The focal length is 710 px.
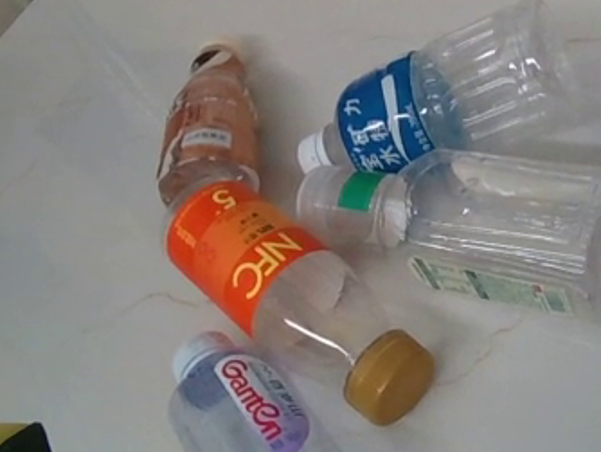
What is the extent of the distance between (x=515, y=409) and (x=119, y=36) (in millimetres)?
497

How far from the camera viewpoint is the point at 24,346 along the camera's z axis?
0.471 metres

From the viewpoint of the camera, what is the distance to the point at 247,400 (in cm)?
30.7

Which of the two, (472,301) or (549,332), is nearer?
(549,332)

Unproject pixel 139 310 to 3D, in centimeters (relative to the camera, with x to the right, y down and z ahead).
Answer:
(-9.6, 5.1, 44.2)

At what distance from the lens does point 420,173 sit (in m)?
0.349

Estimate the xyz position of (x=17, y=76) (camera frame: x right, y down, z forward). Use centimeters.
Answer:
(-26.3, -14.1, 69.3)

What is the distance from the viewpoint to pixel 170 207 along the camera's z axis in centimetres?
37.8

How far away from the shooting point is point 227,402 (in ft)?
1.014

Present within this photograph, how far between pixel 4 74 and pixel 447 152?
1.685 feet

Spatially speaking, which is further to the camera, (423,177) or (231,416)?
(423,177)

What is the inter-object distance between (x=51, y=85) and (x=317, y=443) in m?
0.474

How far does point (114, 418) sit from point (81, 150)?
0.244m

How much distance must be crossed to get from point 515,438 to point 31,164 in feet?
1.474

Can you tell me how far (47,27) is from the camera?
0.727 metres

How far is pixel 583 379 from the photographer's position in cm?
29.3

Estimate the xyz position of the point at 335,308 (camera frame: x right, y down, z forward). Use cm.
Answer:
(1.7, 3.9, 33.6)

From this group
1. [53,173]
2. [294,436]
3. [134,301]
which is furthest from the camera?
[53,173]

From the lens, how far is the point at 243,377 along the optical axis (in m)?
0.316

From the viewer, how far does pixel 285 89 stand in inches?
19.64

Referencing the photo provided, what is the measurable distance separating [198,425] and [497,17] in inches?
9.17

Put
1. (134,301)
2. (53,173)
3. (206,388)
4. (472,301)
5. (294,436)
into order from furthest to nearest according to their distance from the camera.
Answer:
(53,173) → (134,301) → (472,301) → (206,388) → (294,436)

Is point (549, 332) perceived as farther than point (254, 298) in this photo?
No
